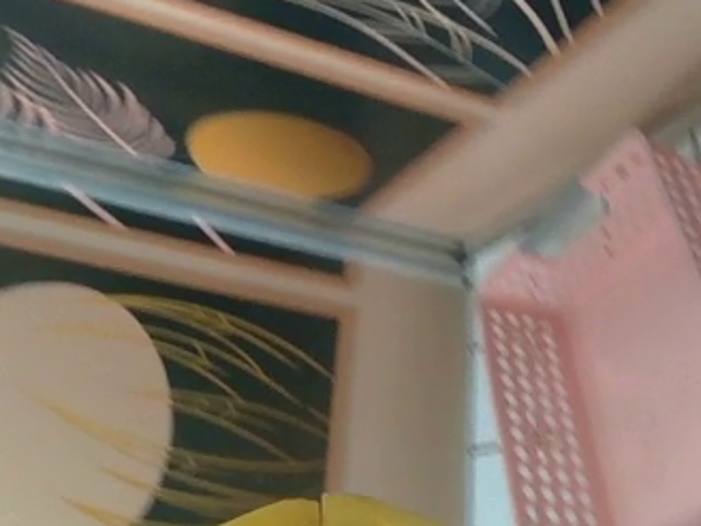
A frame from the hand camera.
**Question:** What distance is there between the point at (447, 225) and the point at (663, 86) in inches?
**Answer:** 12.4 in.

**Question:** Is the point at (195, 112) nearer to the point the photo was taken from than the point at (357, 45)? Return a boolean.
**Answer:** False

**Question:** depth from camera for the point at (447, 225)
(in inches)
**Answer:** 36.4 in.

**Question:** dist the point at (195, 112) to the point at (650, 221) in inches?
**Answer:** 15.2 in.

**Question:** For this image, determine the depth of the point at (650, 221). (in inches)
**Answer:** 24.6 in.

